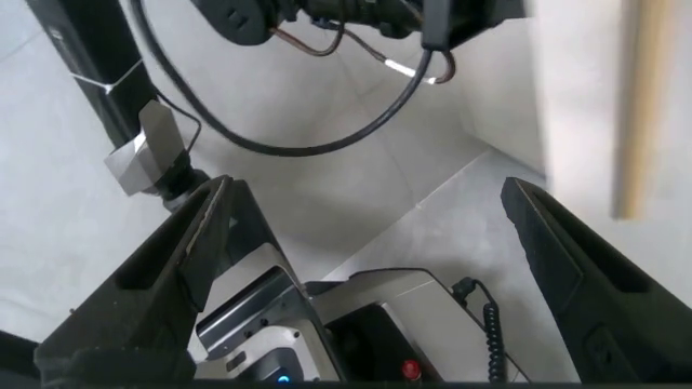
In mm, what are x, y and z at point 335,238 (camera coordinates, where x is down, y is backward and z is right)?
(125, -998, -27)

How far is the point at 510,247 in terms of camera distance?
0.778 meters

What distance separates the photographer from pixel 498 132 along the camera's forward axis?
34.65 inches

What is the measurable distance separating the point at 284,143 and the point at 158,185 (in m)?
0.330

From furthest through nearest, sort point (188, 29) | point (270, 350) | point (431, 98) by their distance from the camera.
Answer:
point (431, 98) > point (188, 29) > point (270, 350)

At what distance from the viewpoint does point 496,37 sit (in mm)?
651

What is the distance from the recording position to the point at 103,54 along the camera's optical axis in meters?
0.358

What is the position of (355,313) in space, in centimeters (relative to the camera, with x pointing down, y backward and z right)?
(22.5, -66.2, 1.9)

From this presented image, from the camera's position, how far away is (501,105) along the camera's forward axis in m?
0.788

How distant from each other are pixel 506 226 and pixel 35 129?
3.066 feet

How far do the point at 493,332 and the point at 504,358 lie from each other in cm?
3.7

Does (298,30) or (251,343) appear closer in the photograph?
(251,343)

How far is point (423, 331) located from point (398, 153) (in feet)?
1.533

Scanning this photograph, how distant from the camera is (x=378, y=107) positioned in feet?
2.687

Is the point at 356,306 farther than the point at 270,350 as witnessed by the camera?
Yes

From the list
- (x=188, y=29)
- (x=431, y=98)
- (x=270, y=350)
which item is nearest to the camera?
(x=270, y=350)

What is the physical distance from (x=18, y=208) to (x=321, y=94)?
601 mm

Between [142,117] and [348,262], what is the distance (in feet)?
2.391

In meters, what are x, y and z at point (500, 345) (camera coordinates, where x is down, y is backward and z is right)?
(0.216, -0.503, 0.221)

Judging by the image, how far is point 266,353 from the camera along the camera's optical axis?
417 millimetres

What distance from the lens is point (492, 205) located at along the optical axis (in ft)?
2.833

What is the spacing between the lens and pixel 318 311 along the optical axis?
0.703 meters

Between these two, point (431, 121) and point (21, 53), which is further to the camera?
point (431, 121)
